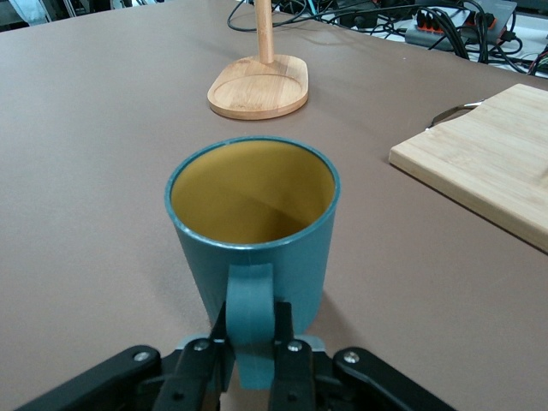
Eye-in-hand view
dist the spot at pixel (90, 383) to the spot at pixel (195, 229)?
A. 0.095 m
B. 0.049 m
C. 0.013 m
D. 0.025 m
A
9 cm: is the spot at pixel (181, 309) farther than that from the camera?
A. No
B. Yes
B
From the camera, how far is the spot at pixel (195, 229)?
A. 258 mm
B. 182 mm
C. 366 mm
B
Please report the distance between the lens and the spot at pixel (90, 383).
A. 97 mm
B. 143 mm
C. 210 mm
A
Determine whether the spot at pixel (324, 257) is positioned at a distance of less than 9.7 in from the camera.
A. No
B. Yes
B
